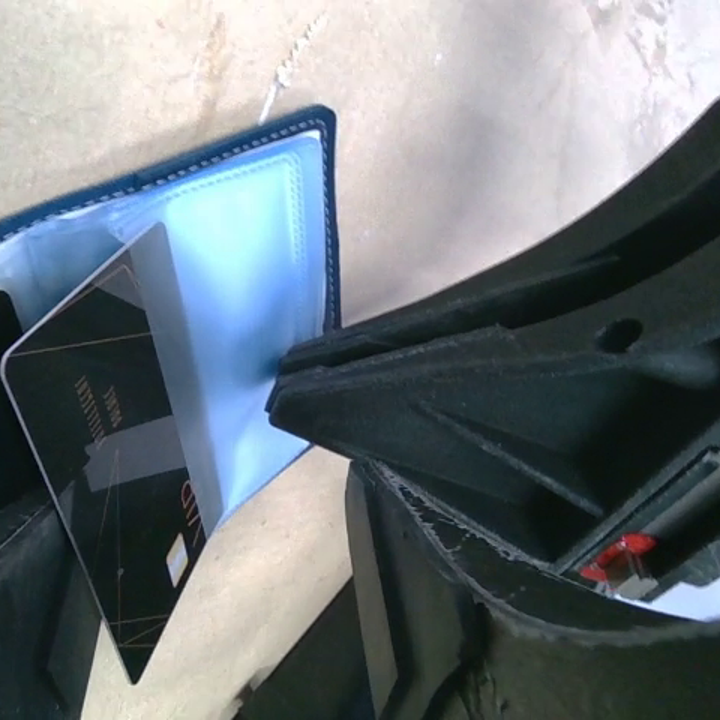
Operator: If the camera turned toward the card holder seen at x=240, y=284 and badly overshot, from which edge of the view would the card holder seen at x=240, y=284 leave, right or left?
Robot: right
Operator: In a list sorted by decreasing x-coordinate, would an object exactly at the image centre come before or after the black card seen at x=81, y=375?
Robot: before
